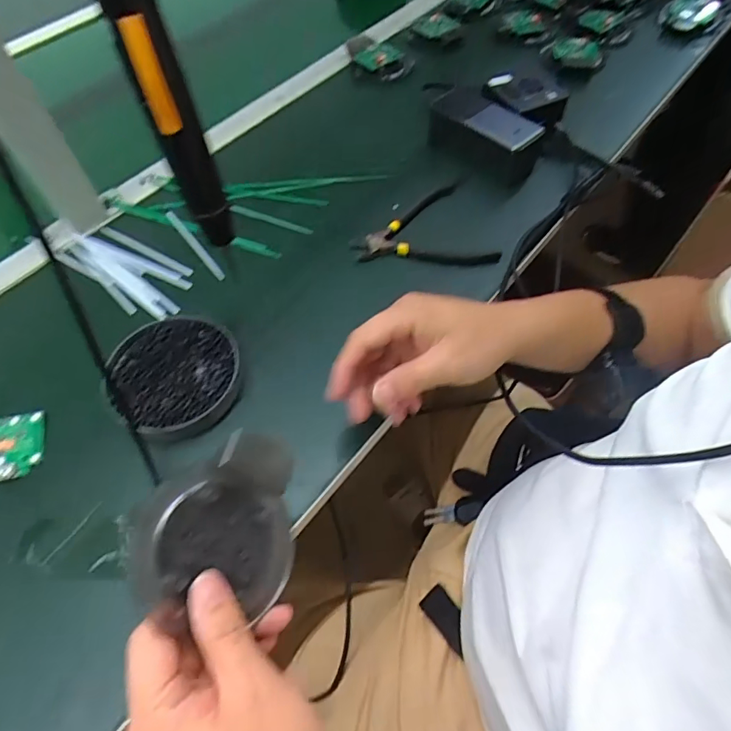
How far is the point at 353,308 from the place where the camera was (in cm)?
48.8

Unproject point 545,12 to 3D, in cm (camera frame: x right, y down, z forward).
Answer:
(27.6, -54.2, 74.5)

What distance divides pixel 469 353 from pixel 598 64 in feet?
1.958

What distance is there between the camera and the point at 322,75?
2.293 feet

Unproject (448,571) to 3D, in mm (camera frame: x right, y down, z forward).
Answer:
(82, 204, 479)

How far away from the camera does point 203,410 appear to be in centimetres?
40.0

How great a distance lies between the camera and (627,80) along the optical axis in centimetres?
66.9

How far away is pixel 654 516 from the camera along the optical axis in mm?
270

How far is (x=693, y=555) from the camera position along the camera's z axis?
23.4 cm

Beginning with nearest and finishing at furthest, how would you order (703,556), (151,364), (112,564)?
(703,556) → (112,564) → (151,364)

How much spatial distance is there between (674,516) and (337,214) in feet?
1.399

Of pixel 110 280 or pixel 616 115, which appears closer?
pixel 110 280

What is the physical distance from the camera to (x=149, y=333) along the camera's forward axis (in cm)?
43.9

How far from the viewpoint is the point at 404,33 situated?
2.410 ft

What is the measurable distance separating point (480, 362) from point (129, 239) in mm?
418

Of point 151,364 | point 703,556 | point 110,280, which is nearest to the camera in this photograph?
point 703,556

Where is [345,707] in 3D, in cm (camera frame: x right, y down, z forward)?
(-1.9, 31.8, 45.2)

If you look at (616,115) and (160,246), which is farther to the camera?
(616,115)

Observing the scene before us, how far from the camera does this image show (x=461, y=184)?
0.557 metres

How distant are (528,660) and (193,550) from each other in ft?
0.766

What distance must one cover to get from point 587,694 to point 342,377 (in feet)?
0.759

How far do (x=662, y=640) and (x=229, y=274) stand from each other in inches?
17.63

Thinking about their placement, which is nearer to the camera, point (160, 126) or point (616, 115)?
point (160, 126)
